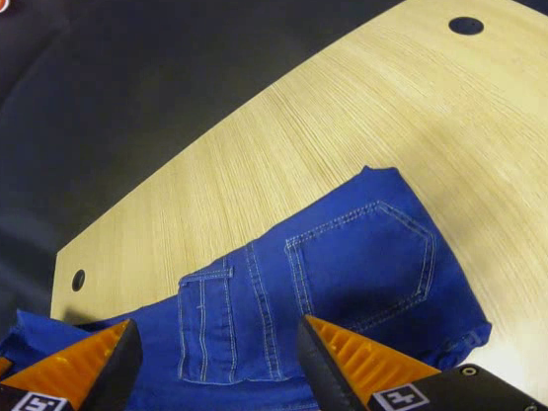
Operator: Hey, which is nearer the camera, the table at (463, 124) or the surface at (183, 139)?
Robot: table at (463, 124)
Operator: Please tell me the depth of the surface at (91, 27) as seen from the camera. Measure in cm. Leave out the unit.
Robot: 27.3
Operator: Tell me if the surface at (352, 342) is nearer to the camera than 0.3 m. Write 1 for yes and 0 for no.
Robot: 1
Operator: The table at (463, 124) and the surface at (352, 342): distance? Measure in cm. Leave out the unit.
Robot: 31.9
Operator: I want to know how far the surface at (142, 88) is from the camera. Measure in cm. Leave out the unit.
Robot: 38.9
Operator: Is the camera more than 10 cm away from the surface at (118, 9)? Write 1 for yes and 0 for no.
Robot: 1
